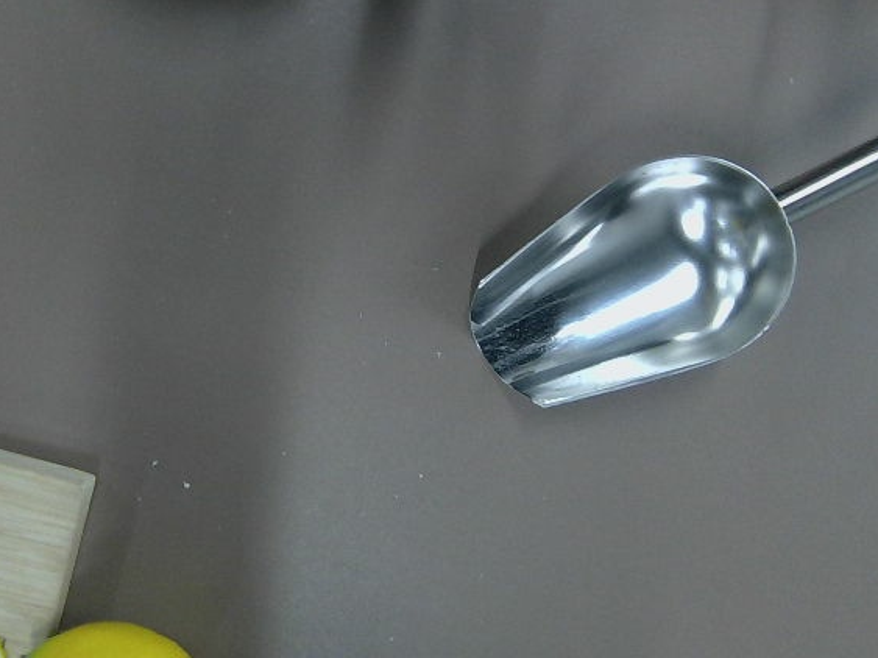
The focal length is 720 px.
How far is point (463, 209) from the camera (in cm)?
35.9
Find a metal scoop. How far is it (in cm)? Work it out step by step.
Location: (668, 268)
Endpoints: (660, 162), (720, 358)
Size in pixels = sqrt((720 - 660)^2 + (358 - 162)^2) = 205 px
Physical size: about 9.9 cm
Distance = focal length * physical size / size in pixels = 720 * 9.9 / 205 = 34.8 cm
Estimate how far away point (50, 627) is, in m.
0.35
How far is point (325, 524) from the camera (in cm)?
36.7
